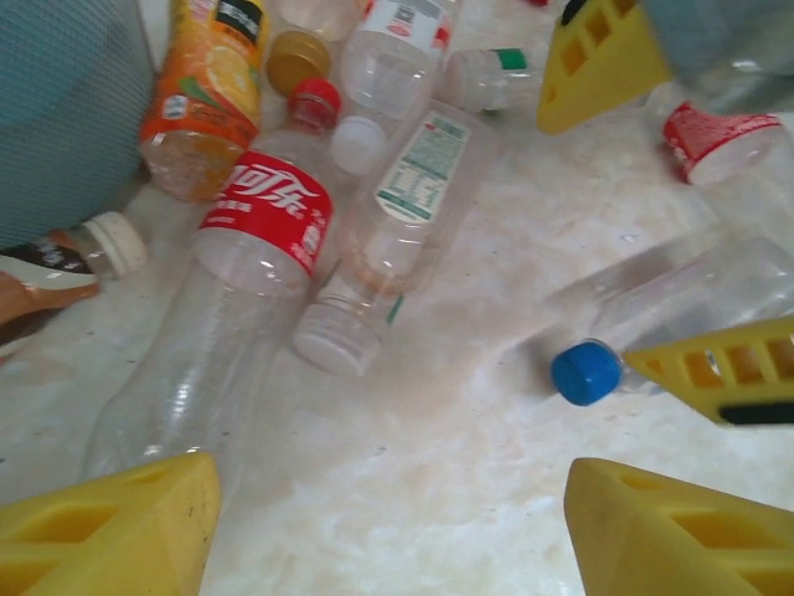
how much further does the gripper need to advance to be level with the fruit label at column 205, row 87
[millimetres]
205 mm
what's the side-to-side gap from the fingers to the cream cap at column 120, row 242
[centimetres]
13.6 cm to the left
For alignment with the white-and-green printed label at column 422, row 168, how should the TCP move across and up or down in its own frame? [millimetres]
15 mm to the right, 22 mm up
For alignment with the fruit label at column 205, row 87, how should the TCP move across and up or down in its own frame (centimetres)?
9.8 cm to the left, 6.2 cm up
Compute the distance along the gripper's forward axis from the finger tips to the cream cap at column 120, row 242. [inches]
6.3 in
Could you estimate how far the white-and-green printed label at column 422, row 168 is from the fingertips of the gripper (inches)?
7.7 in
